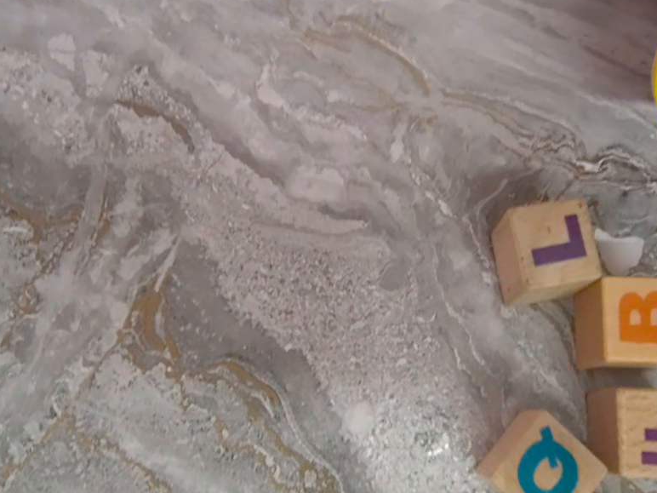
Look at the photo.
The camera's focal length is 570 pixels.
(1) Say how far the spot at <474, 226> is from the spot at <432, 395>. [cm] Round it.
Solution: 7 cm
(2) What's the spatial distance between the spot at <552, 17> and the spot at <133, 295>, in cm? Round it.
Solution: 21 cm
(3) Work out which of the spot at <476, 361> and the spot at <67, 54> is closer to the camera.
Solution: The spot at <476, 361>
